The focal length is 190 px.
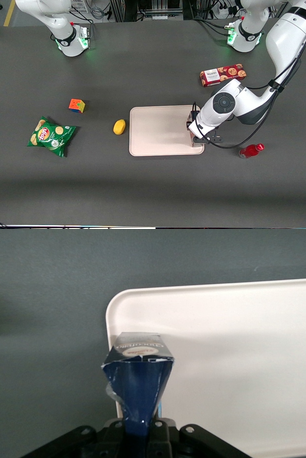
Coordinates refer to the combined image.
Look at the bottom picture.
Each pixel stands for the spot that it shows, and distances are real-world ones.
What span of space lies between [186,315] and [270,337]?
12.0cm

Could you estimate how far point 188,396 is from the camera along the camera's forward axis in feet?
0.807

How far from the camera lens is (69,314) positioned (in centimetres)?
22.2

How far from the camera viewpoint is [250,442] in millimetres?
279

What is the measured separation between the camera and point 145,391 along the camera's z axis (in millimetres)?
107

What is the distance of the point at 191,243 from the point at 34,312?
0.198m

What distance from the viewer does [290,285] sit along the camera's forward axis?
0.788 feet

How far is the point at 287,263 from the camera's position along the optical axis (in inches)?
9.31

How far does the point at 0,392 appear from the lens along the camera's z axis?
0.224 meters

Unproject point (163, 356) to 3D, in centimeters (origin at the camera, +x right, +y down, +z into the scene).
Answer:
(0.6, 0.8, 11.5)

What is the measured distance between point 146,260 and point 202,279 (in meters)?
0.071

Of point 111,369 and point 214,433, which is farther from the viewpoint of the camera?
point 214,433

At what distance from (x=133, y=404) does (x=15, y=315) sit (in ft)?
0.634

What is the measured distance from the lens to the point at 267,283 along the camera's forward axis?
23.1 centimetres

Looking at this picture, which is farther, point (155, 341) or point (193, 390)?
point (193, 390)

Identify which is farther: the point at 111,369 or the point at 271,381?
the point at 271,381

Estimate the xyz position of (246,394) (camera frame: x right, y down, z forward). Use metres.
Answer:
(0.132, 0.072, 0.264)
